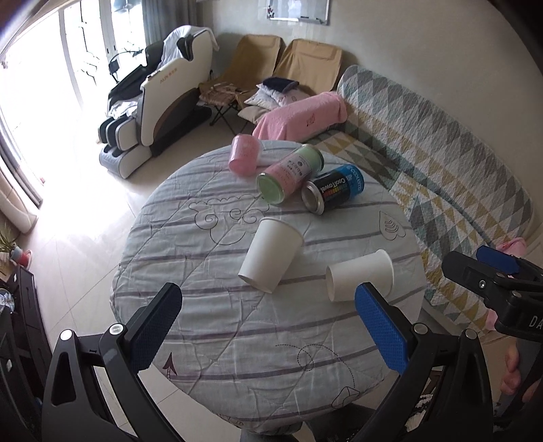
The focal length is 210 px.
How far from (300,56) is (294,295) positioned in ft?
5.326

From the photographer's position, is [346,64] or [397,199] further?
[346,64]

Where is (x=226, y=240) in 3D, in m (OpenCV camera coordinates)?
(-0.064, 0.026, 0.331)

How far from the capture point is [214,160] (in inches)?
17.32

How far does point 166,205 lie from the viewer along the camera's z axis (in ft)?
1.201

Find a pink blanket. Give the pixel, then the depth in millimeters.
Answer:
[302,117], 903 millimeters

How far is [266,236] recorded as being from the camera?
270 mm

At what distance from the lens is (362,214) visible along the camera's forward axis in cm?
36.8

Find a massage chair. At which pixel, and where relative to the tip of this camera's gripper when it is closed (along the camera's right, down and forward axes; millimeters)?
(163, 102), offset (-782, -954, 1121)

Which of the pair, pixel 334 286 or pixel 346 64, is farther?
pixel 346 64

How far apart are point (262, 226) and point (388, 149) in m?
1.125

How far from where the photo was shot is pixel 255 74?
4.951 feet

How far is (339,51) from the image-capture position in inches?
38.47

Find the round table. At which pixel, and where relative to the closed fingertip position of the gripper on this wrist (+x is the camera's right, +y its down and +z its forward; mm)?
(210, 326), offset (-75, 105, 122)

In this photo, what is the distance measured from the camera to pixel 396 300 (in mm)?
272

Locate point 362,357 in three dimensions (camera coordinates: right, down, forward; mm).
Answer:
(135, 188, 227)

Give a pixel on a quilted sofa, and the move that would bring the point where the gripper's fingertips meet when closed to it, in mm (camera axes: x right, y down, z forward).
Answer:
(441,163), offset (972, -368, 689)

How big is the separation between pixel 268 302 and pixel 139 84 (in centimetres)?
214.2

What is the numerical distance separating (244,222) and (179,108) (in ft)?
5.284

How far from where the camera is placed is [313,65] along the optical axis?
1148 millimetres

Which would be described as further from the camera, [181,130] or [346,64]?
[181,130]
